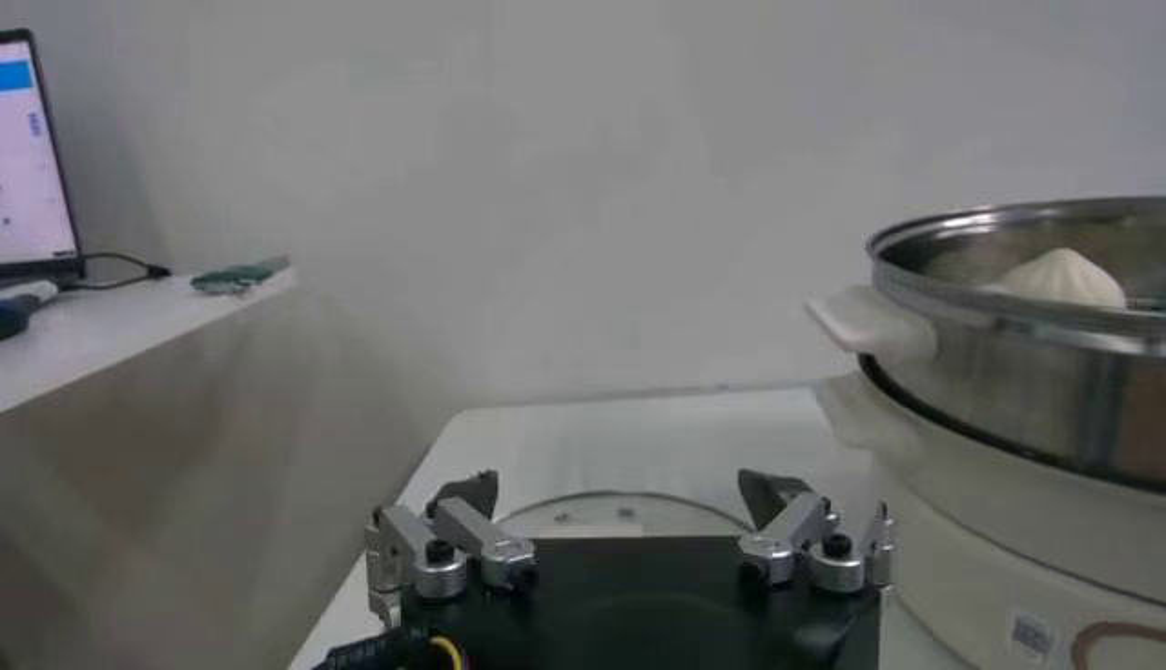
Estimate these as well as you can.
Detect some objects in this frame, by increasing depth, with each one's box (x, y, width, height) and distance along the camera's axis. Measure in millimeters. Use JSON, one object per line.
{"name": "white electric cooker", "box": [816, 373, 350, 297], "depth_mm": 285}
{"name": "white steamed bun", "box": [991, 248, 135, 62], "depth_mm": 379}
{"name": "laptop", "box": [0, 29, 84, 257], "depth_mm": 635}

